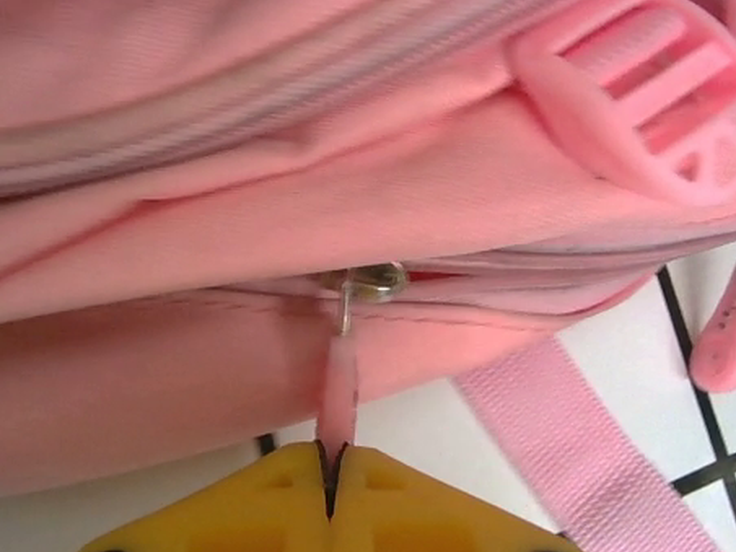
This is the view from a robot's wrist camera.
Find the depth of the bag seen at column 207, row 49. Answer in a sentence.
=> I'd estimate 80 mm.
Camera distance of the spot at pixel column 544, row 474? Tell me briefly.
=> Around 137 mm.
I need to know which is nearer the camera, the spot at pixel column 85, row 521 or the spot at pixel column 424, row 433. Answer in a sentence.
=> The spot at pixel column 85, row 521 is the nearer one.
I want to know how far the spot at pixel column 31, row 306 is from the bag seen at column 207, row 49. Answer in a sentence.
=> I get 42 mm.
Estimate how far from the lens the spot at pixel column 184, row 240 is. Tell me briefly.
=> 86 mm, roughly.
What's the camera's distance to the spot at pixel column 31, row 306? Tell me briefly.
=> Estimated at 84 mm.
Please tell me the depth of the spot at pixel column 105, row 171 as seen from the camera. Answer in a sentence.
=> I'd say 82 mm.
